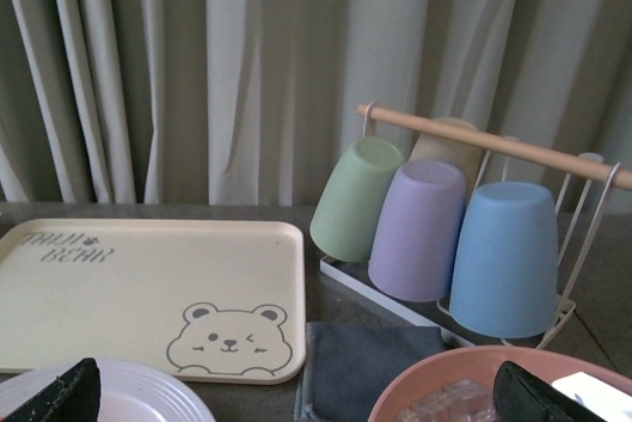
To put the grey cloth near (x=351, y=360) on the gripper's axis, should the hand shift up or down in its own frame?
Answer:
down
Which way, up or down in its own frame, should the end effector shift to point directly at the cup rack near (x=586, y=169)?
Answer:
down
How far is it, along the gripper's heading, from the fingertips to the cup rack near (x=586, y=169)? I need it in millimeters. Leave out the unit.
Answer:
269
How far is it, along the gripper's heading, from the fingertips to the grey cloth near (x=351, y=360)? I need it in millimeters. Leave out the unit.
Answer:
235
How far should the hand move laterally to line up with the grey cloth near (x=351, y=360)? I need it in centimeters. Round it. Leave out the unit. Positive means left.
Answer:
-7
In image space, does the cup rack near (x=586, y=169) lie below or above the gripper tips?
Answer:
above
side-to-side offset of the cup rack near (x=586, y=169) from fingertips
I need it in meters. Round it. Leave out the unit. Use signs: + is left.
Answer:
-0.24
